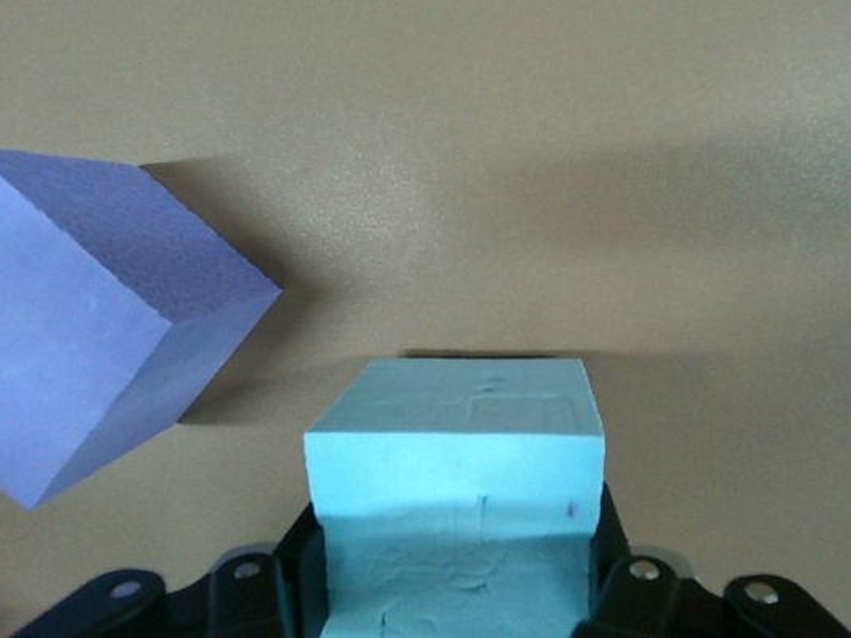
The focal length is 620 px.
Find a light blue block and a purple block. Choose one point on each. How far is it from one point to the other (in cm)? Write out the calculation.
Light blue block: pixel (456, 471), depth ≈ 12.6 cm
Purple block: pixel (121, 302), depth ≈ 13.8 cm
Difference across the image ≈ 8.3 cm
Depth difference = 13.8 - 12.6 = 1.2 cm
Straight-line distance = √(difference across the image² + depth difference²) = √(8.3² + 1.2²) = 8.4 cm
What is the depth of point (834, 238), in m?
0.18
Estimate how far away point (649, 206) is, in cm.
18.4
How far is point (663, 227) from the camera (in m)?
0.18
